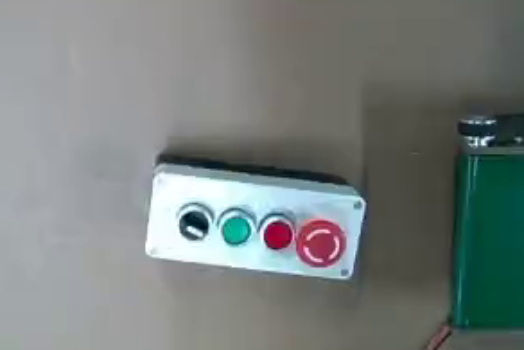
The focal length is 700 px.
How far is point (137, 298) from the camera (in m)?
0.644
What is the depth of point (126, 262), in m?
0.636
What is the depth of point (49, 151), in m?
0.614
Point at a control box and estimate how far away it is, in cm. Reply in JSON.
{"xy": [248, 218], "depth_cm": 55.1}
